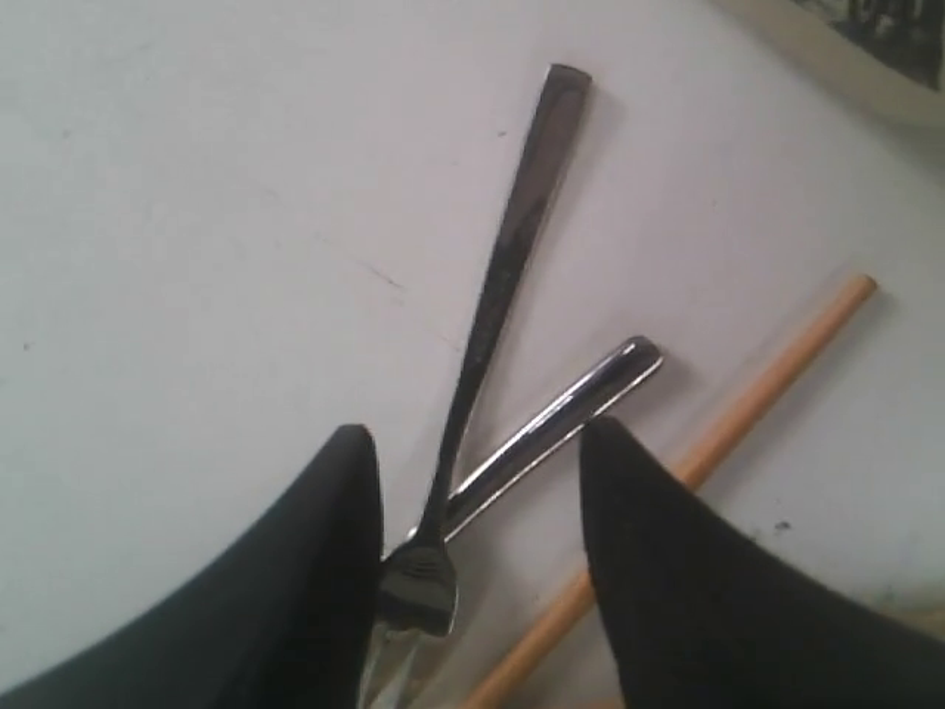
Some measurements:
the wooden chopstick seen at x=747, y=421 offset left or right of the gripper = right 7 cm
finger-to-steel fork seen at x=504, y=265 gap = 6 cm
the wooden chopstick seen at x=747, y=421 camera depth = 17 cm
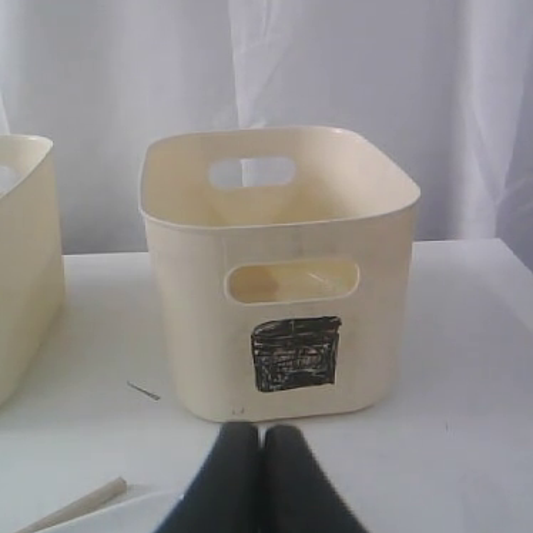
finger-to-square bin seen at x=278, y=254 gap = 27 cm
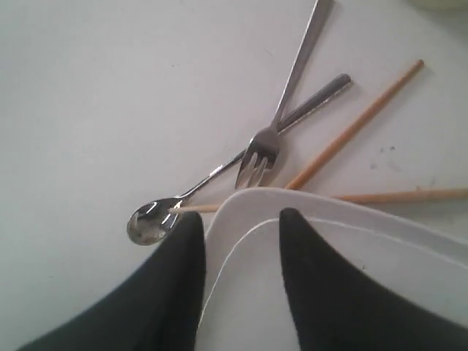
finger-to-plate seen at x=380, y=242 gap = 18 cm
